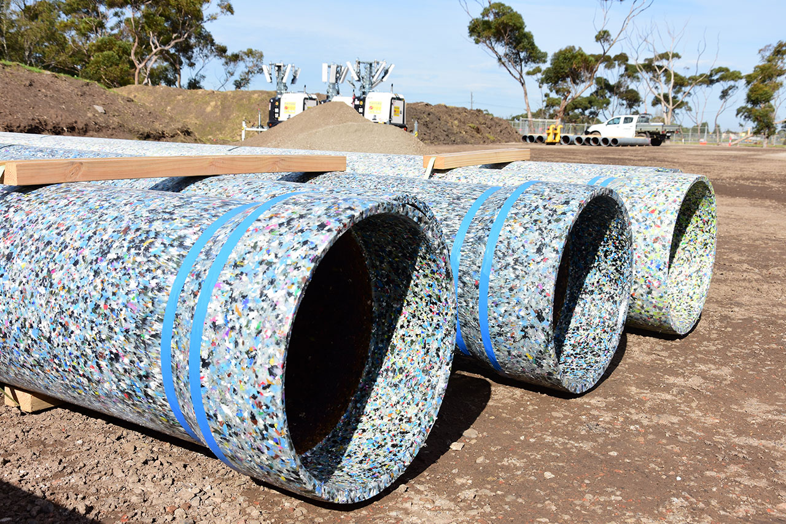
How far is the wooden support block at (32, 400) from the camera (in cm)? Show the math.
Edges: (2, 388), (62, 403)
Real span ≈ 33.7 cm
Apparent span = sqrt((62 - 2)^2 + (403 - 388)^2) = 62 px
Focal length ≈ 610 px
Distance = focal length * real span / apparent span = 610 * 33.7 / 62 = 331.6 cm
